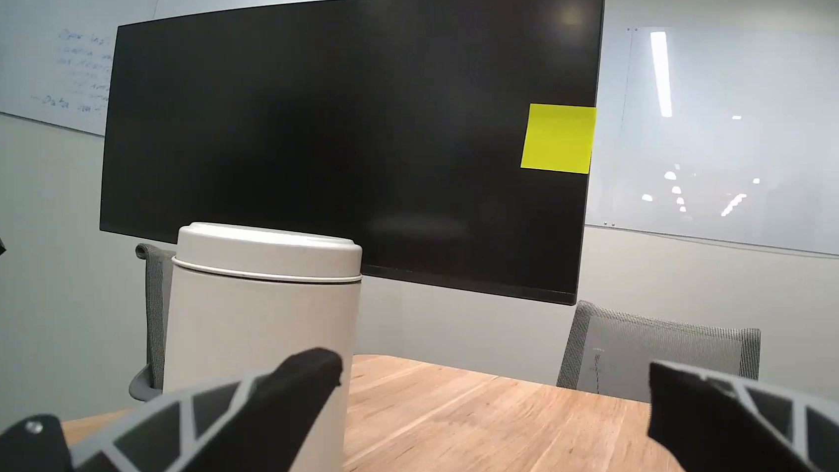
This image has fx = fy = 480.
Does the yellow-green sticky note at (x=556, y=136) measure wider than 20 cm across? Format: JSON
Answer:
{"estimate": false}
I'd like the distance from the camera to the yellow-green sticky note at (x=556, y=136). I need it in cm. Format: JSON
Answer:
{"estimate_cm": 53.7}
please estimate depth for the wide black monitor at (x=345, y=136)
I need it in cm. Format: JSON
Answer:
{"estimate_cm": 61.4}
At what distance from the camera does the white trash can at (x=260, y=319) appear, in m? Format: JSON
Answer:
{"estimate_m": 0.372}
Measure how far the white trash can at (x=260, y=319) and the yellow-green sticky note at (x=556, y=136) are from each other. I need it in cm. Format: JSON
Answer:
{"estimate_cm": 35.3}
